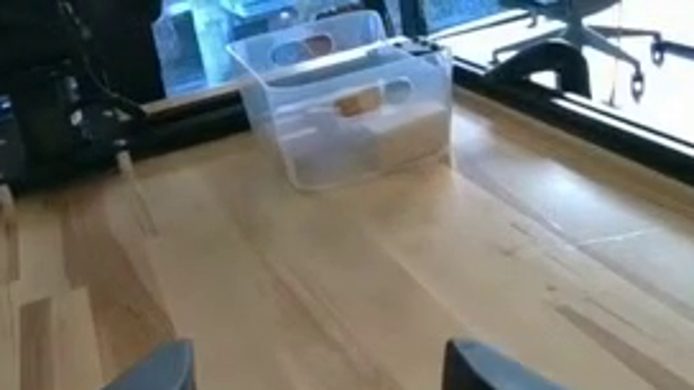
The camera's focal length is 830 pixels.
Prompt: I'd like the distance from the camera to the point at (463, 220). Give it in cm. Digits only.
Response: 53.1

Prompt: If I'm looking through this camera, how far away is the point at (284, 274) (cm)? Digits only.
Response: 50.0

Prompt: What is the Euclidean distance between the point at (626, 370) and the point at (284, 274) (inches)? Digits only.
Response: 8.1

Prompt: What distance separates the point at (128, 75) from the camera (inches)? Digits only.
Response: 42.3

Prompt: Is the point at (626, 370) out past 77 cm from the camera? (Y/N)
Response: N.

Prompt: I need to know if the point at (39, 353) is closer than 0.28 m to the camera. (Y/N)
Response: N.

